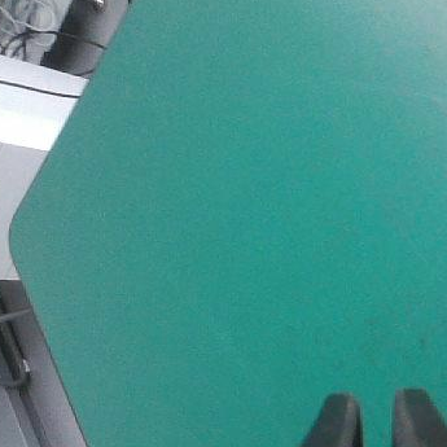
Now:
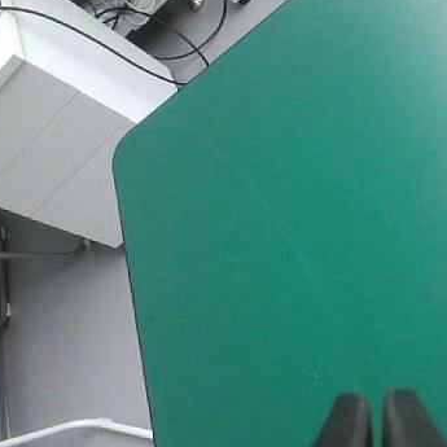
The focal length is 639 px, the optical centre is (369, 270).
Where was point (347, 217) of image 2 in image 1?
[246, 273]
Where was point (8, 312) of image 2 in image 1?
[27, 368]
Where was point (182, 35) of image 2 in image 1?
[93, 42]
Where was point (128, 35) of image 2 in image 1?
[43, 60]
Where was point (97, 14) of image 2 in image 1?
[4, 48]
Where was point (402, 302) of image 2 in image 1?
[326, 366]
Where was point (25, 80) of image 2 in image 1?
out of view
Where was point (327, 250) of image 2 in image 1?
[235, 317]
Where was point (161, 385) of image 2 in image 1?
out of view
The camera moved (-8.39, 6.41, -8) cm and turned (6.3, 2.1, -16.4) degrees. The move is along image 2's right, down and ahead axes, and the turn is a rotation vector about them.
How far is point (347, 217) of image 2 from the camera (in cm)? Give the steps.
In image 1: (246, 273)
Lens distortion: small
With the camera's turn undone = (246, 273) rotated by (-6.3, -2.1, 16.4) degrees = (216, 304)
Parallax in x = 216 - 347 = -131 px
Pixels from centre = 216 - 369 = -153 px
Depth = (focal length * move right - pixels from centre * move ahead) / parallax = (639 * (-8.39) - (-153) * (-8)) / (-131) = (-5361.21 - 1224) / (-131) = -6585.21 / (-131) = 50.3 cm
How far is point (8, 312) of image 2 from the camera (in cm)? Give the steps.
In image 1: (27, 368)
Lens distortion: too large to triangulate
Depth ~ 198.9 cm
